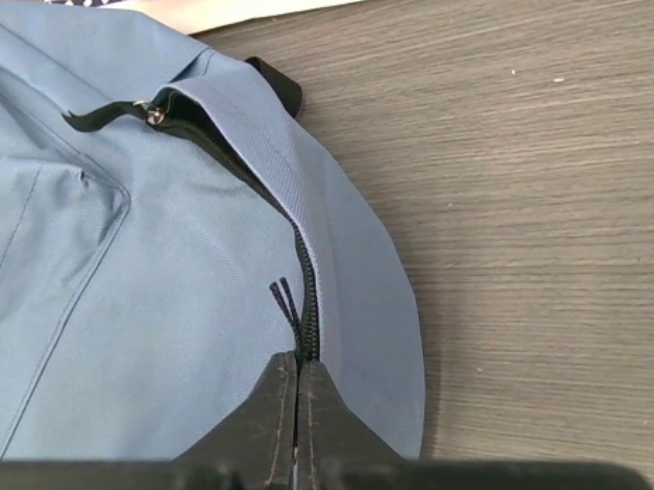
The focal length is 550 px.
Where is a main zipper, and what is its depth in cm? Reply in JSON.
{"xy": [179, 117], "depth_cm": 24.3}
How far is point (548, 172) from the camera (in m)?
0.253
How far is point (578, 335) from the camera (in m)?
0.241
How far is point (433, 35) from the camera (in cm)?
28.6
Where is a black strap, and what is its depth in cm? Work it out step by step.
Pixel: (295, 96)
Endpoints: (261, 59), (300, 107)
Size in the image = sqrt((300 - 261)**2 + (107 - 59)**2) = 62 px
Real size ~ 3.3 cm
Depth = focal length * real size / size in the image = 550 * 3.3 / 62 = 29.3 cm
